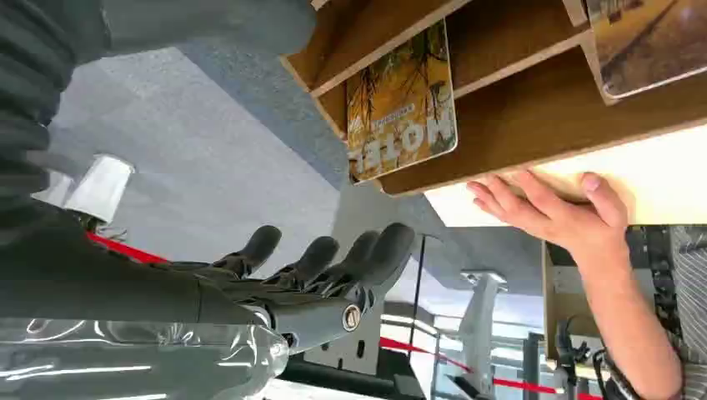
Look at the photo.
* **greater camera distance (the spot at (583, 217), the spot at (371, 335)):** the spot at (371, 335)
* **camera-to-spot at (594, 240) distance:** 358 millimetres
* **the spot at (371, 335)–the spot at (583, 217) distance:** 631 millimetres
